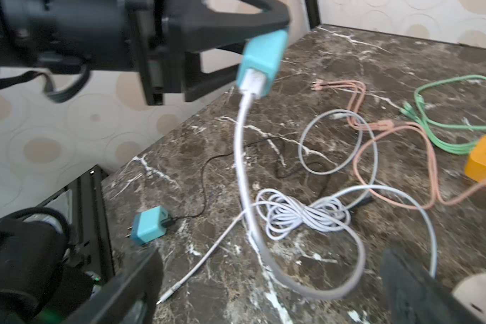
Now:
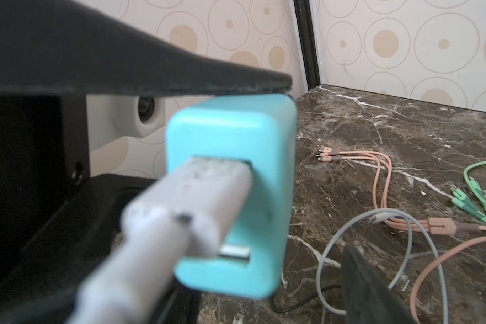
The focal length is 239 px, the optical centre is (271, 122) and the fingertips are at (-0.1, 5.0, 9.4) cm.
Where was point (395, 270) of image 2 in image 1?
[352, 152]
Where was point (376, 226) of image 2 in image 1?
[346, 130]
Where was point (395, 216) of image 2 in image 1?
[349, 116]
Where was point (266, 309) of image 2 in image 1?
[273, 178]
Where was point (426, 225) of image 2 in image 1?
[375, 125]
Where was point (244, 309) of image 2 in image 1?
[259, 179]
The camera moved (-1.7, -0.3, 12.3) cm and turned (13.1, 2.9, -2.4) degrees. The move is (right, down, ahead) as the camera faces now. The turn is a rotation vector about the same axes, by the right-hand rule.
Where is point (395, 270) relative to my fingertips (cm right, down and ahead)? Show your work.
Same point in image 1: (352, 152)
Lens distortion: small, but non-square pixels can throw off triangulation
Depth ≈ 23.9 cm
Right of the camera ≈ 12.4 cm
Down from the camera ≈ 13.9 cm
Offset = (right, down, depth) − fingertips = (12.4, 13.9, 23.9) − (-0.1, 5.0, 9.4) = (12.5, 8.9, 14.5) cm
If I closed now, would that point be between the fingertips? no
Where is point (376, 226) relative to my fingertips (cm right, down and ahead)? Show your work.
Same point in image 1: (346, 130)
Lens distortion: small
With the camera's turn undone = (346, 130) rotated by (-13.1, -2.9, 2.4) degrees = (334, 189)
Disparity in x = 334 − 376 = -42 px
Pixels from centre = 334 − 271 = 63 px
Depth = (focal length × move right − pixels from centre × move ahead) / disparity = (239 × (-1.7) − 63 × 12.3) / (-42) = (-406.3 − 774.9) / (-42) = -1181.2 / (-42) = 28.1 cm
Right of the camera ≈ 12.3 cm
Down from the camera ≈ 11.5 cm
Offset = (right, down, depth) − fingertips = (12.3, 11.5, 28.1) − (-0.1, 5.0, 9.4) = (12.4, 6.5, 18.7) cm
If I closed now, would that point be between the fingertips? no
